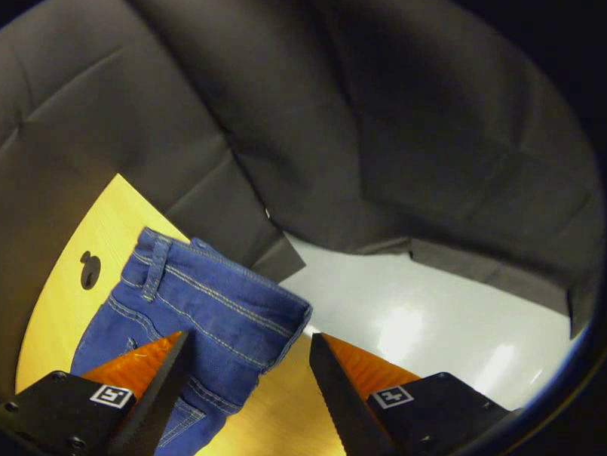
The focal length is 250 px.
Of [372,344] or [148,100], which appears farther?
[372,344]

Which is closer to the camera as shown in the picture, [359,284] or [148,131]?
[148,131]

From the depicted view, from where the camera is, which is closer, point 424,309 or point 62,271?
point 62,271

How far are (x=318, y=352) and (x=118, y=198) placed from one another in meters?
0.337

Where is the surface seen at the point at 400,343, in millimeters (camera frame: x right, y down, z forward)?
(315, 376, 607)

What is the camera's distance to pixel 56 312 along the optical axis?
194mm

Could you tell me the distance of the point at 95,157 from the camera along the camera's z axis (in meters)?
0.249

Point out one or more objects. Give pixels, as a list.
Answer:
- waistband (213, 294)

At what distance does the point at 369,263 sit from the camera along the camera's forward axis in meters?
0.741

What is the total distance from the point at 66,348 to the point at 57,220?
23.1 cm

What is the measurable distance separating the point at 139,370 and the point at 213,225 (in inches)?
17.17

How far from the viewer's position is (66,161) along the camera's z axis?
207 millimetres

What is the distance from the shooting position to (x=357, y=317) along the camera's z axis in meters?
0.675

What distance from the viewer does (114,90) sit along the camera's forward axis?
0.217 m

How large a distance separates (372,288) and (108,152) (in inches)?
29.82

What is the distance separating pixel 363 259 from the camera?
752mm

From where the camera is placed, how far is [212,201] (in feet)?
1.534

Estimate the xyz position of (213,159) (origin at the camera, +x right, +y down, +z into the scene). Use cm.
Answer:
(-17.6, -16.0, 44.4)
